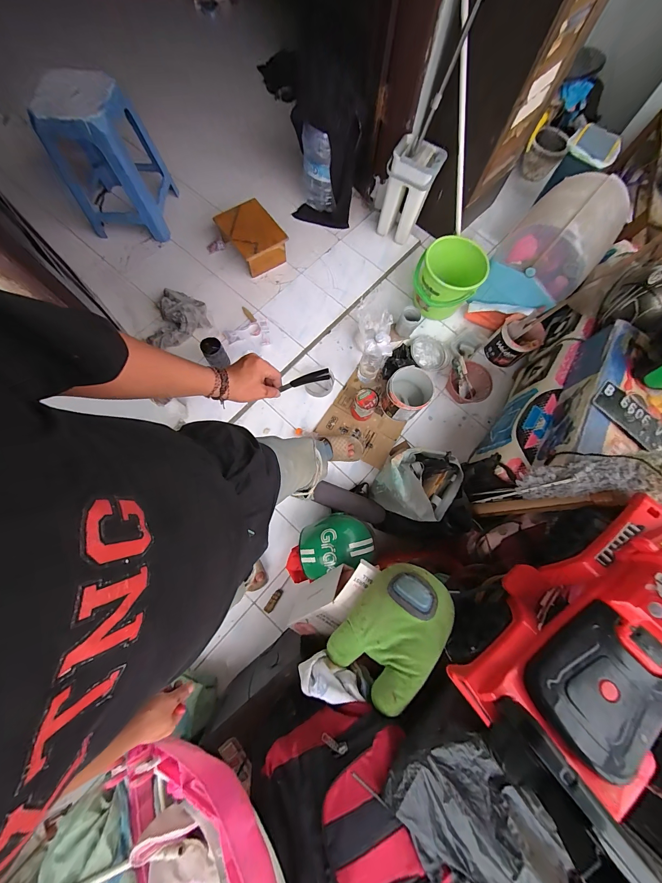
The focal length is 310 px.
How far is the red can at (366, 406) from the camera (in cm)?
127.0
